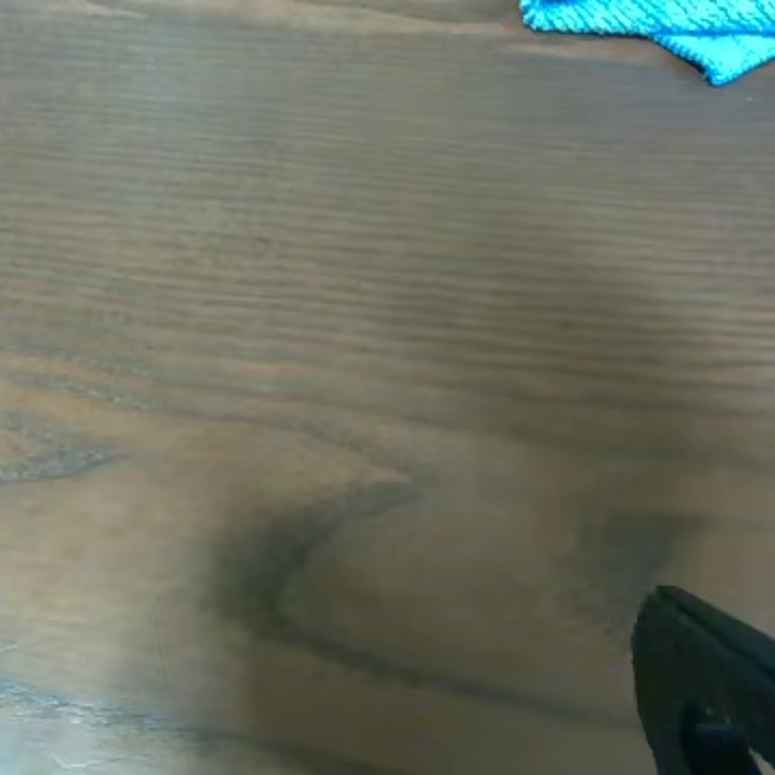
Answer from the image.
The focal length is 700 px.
The lateral move that lines the hand up with the cloth at (730, 33) is 16.6 centimeters to the right.
To be level with the cloth at (730, 33), the gripper must still advance 22.2 centimeters.
